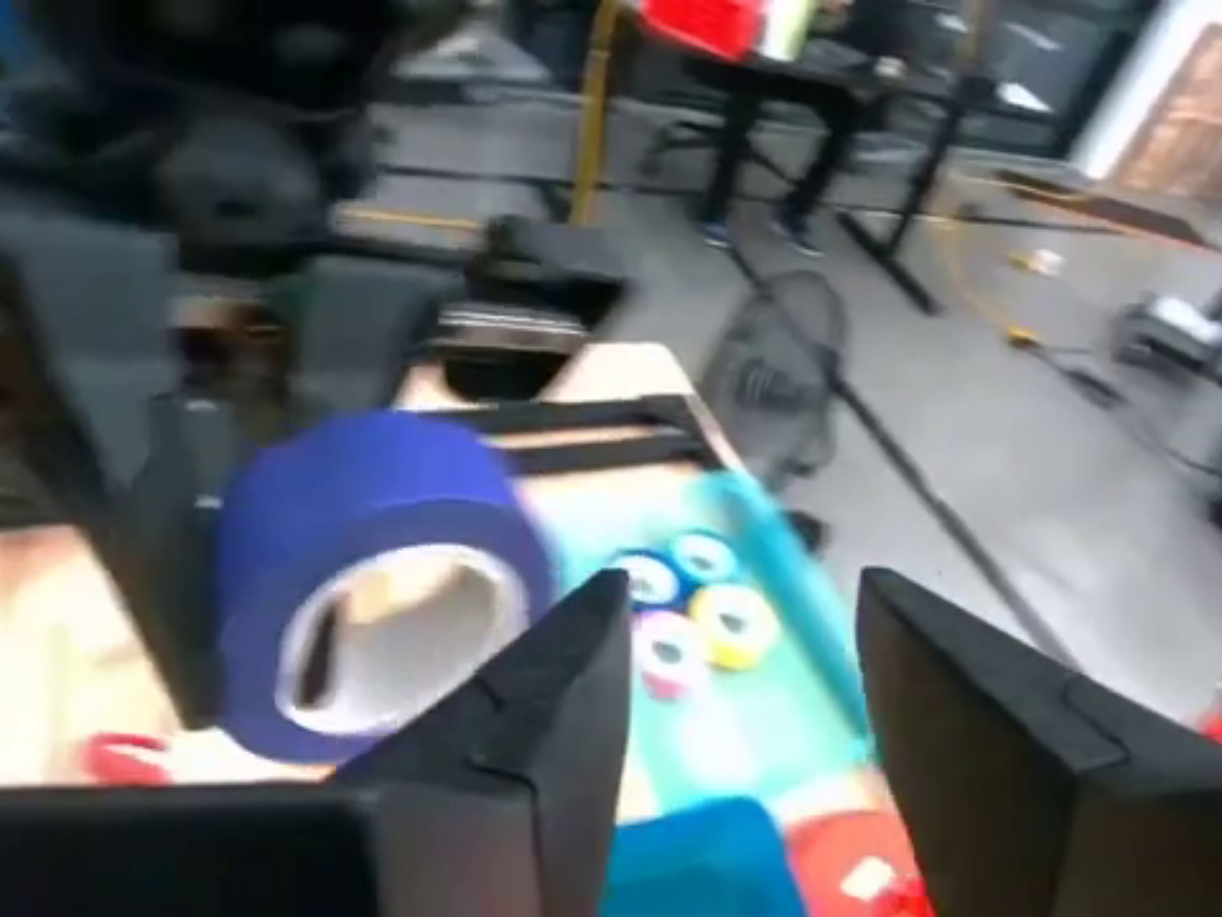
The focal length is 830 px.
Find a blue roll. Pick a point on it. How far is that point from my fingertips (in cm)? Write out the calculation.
Where the fingertips would meet: pixel (759, 602), depth ≈ 10.9 cm
Blue roll: pixel (388, 482), depth ≈ 12.7 cm
Forward = object depth − fingertip depth = 12.7 − 10.9 = 1.8 cm
Right of the fingertips ≈ -5.5 cm
Down from the fingertips ≈ -1.5 cm
Distance = √(forward² + right² + down²) = √(1.8² + (-5.5)² + (-1.5)²) = 6.0 cm
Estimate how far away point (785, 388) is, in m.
2.06
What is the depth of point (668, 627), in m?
0.62
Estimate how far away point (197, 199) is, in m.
0.15
